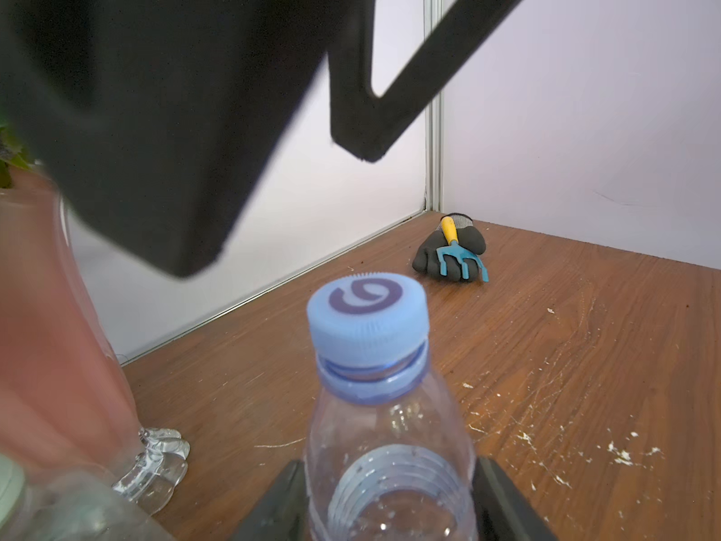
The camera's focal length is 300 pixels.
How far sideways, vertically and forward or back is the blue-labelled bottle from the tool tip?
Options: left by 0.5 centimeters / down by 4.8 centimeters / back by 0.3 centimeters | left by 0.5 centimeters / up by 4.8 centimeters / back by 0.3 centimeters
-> left by 0.5 centimeters / up by 4.8 centimeters / back by 0.3 centimeters
